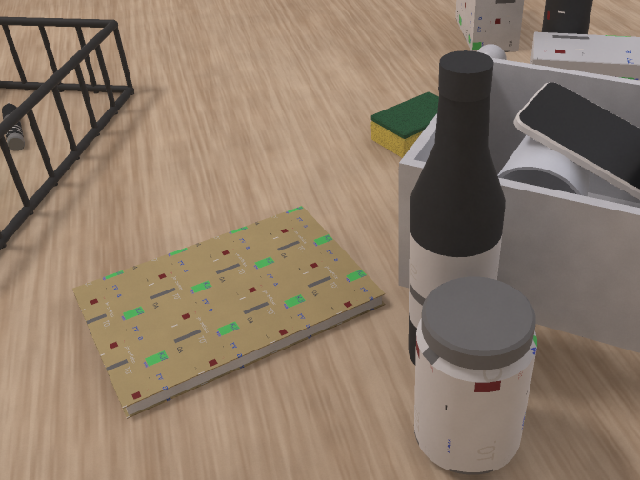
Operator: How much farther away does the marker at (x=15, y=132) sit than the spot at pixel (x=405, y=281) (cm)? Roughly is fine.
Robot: ~22 cm
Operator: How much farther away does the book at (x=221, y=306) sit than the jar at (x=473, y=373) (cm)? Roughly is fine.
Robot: ~18 cm
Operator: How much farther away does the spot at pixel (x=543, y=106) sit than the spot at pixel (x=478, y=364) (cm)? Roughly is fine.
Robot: ~18 cm
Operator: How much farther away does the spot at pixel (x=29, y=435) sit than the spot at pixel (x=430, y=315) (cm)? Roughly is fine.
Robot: ~10 cm
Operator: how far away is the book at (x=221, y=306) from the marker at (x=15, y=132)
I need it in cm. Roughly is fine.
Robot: ~39 cm
